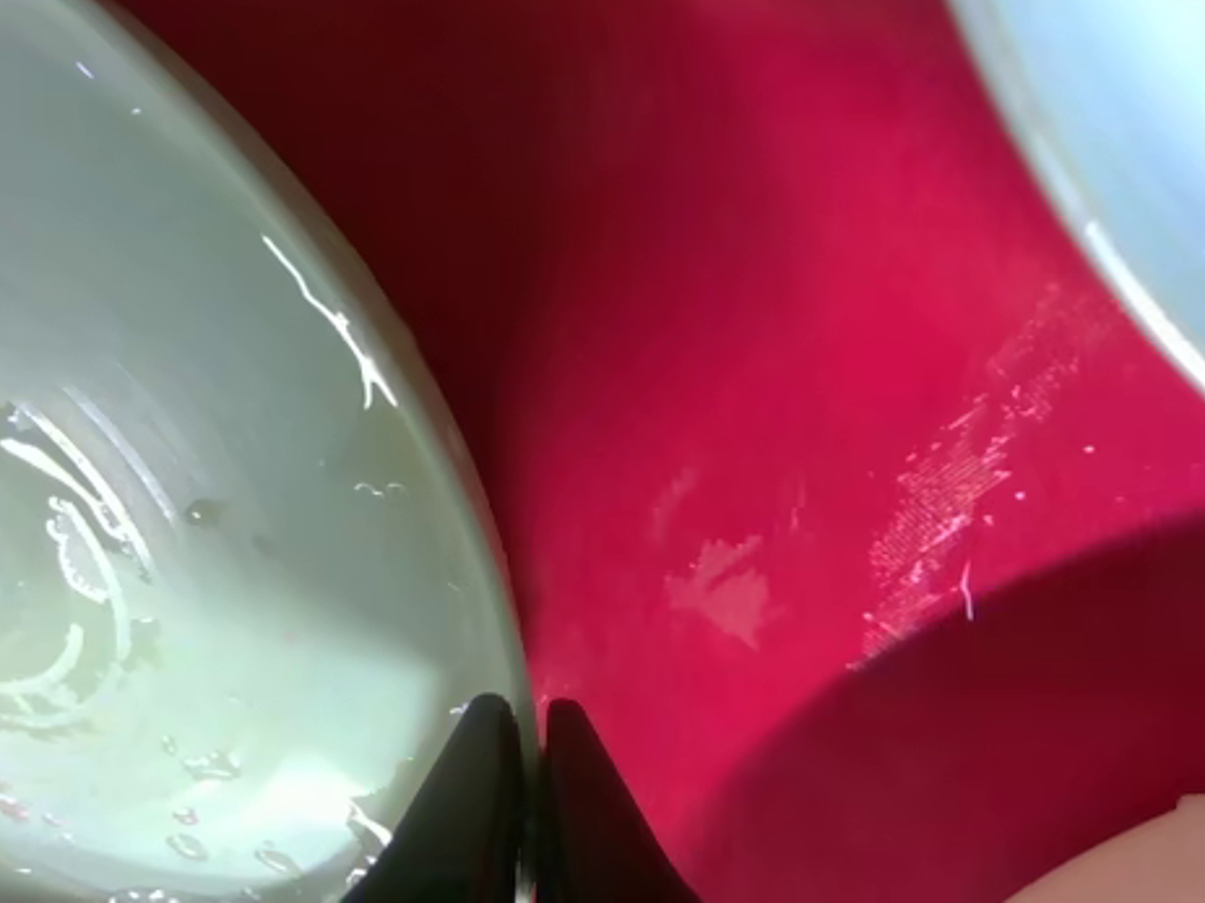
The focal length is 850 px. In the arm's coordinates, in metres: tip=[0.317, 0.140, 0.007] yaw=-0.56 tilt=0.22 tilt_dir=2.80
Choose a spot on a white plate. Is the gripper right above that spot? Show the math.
White plate: pixel (105, 620)
Spot straight below the gripper: (546, 654)
Gap right in the image ≈ -0.061 m
Gap up in the image ≈ -0.001 m
Image right, in the arm's axes = (cos(yaw), sin(yaw)) = (cos(-0.56), sin(-0.56)) = (0.847, -0.531)
Image up, in the arm's axes = (-sin(yaw), cos(yaw)) = (0.531, 0.847)
Move = gap right × image right + gap up × image up = -0.061 × (0.847, -0.531) + (-0.001) × (0.531, 0.847) = (-0.052, 0.032) m
Target = tip + move = (0.317, 0.140) + (-0.052, 0.032) = (0.265, 0.172) m
Distance to move = √((-0.052)² + 0.032²) = 0.061 m
Lined up (within 0.02 m)? 0.061 ≥ 0.02, so no
